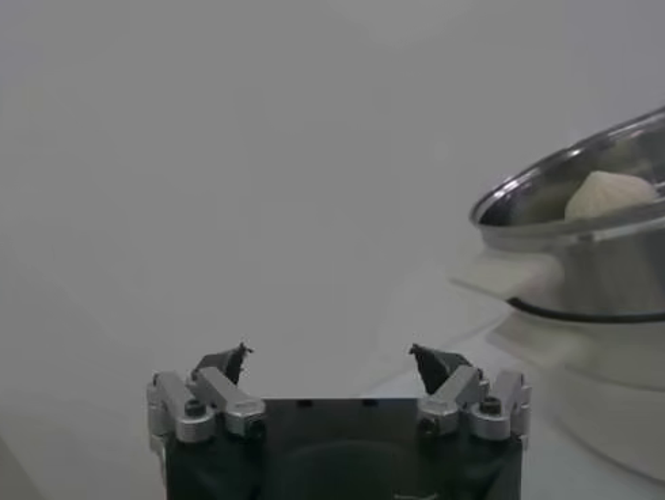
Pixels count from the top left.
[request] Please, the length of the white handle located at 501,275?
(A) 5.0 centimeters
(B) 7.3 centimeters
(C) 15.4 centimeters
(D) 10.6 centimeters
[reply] B
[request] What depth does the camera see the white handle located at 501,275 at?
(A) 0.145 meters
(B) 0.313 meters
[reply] B
